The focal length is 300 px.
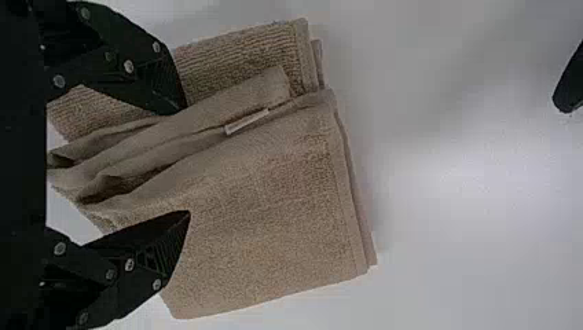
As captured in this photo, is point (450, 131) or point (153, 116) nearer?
point (153, 116)

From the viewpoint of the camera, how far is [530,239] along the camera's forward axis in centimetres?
30.1

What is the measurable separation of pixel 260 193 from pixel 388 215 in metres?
0.127

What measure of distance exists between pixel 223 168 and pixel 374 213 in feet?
0.483

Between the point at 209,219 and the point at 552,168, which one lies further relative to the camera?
the point at 552,168

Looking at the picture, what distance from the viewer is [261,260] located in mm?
233

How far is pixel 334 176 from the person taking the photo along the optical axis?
0.207 metres

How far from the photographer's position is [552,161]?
26.0 cm

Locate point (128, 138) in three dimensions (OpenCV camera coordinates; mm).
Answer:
(-103, -16, 183)

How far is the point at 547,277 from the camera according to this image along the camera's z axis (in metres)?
0.328

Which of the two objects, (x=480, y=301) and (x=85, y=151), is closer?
(x=85, y=151)

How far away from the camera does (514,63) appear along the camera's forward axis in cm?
21.8

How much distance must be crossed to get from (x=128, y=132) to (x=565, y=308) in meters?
0.499

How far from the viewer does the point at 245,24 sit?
19.2 cm

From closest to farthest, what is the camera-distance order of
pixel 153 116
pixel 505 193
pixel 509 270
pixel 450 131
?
1. pixel 153 116
2. pixel 450 131
3. pixel 505 193
4. pixel 509 270

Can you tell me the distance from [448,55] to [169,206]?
223mm

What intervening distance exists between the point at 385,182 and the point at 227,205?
0.437 feet

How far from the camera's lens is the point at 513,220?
28.8 centimetres

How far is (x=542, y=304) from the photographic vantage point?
349 millimetres

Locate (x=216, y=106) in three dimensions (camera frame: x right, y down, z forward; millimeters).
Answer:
(-47, -34, 177)

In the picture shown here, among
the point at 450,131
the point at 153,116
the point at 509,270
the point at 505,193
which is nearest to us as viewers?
the point at 153,116

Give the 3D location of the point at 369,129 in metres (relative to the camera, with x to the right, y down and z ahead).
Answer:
(0.057, -0.026, 0.232)

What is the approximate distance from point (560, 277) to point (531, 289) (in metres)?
0.032
